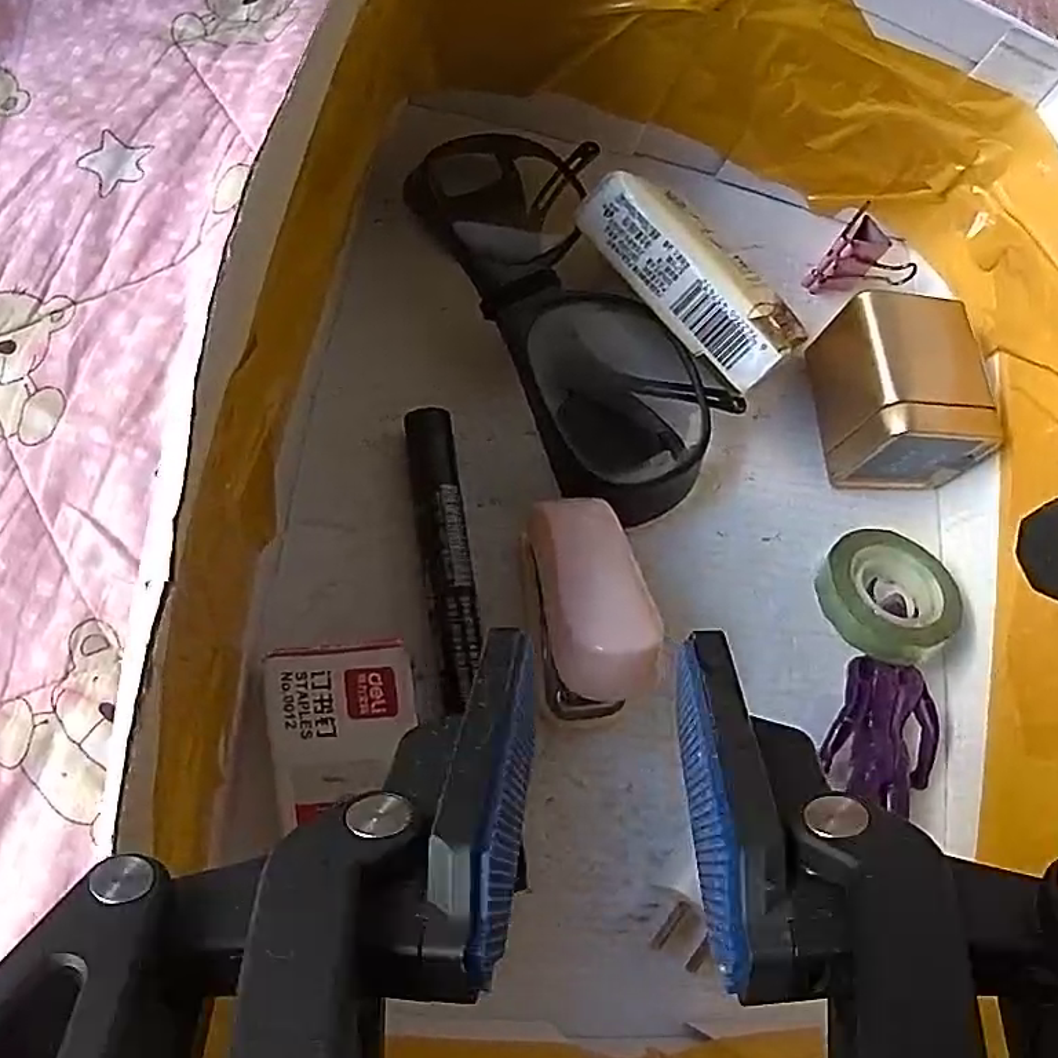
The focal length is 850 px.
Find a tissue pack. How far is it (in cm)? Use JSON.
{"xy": [683, 287], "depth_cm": 24.4}
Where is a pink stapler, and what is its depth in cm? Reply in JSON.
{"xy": [597, 597], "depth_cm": 20.3}
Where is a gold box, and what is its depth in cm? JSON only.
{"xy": [907, 383], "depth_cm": 25.1}
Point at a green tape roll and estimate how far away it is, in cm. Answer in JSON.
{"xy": [886, 593], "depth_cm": 26.1}
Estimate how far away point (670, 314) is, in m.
0.247
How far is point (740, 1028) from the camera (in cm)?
19.8
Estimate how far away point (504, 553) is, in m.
0.240
